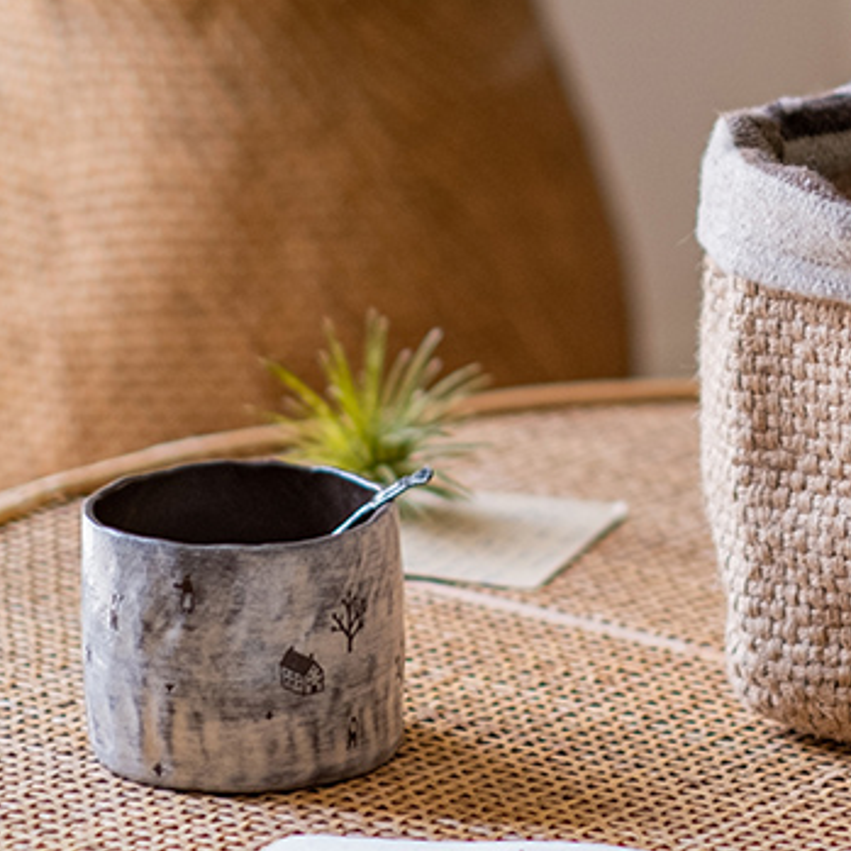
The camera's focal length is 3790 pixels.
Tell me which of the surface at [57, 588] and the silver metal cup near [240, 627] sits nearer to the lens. The silver metal cup near [240, 627]
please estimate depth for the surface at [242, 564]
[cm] 84.2 cm
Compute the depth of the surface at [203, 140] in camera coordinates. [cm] 135.4 cm
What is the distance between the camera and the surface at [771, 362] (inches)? 34.1 in
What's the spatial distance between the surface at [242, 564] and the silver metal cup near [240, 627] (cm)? 1.5 cm
